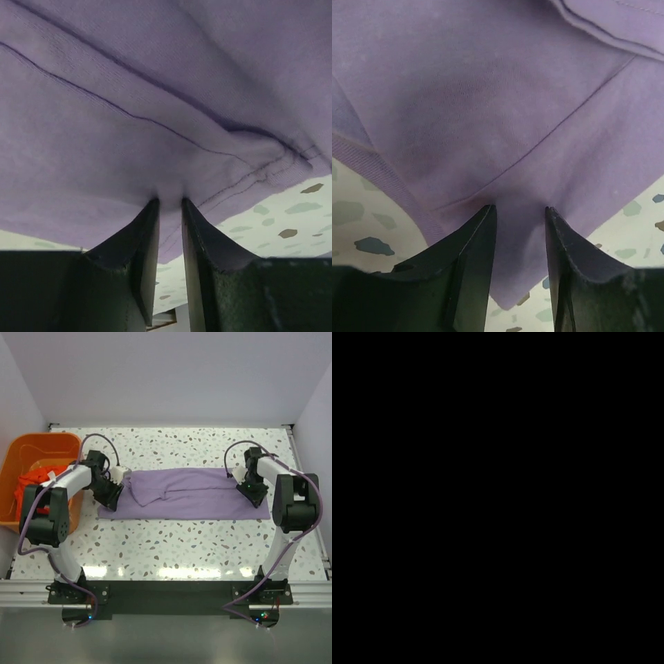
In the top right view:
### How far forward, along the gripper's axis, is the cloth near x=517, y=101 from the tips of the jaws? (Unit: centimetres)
2.8

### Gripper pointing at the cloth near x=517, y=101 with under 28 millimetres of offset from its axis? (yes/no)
no

